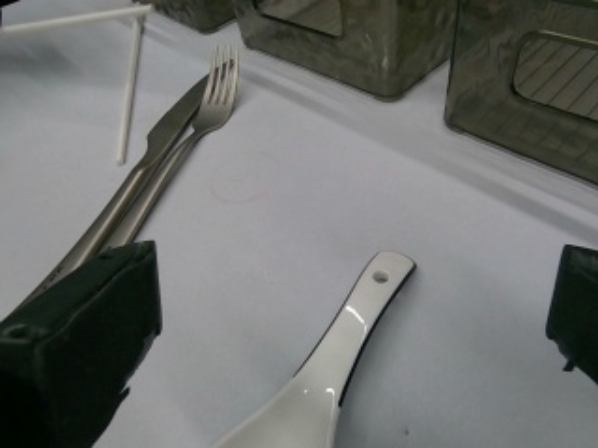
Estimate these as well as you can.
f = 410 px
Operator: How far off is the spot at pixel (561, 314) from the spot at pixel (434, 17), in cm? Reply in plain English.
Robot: The distance of the spot at pixel (434, 17) from the spot at pixel (561, 314) is about 20.3cm.
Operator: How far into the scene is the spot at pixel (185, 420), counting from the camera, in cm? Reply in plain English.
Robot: Relative to the camera, the spot at pixel (185, 420) sits at a depth of 14.5cm.
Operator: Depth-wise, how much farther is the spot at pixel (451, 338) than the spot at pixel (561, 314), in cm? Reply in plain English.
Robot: The difference in camera distance, the spot at pixel (451, 338) minus the spot at pixel (561, 314), is 6.6cm.
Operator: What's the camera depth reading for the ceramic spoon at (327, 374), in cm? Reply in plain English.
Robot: The distance from the camera to the ceramic spoon at (327, 374) comes out to 13.8cm.
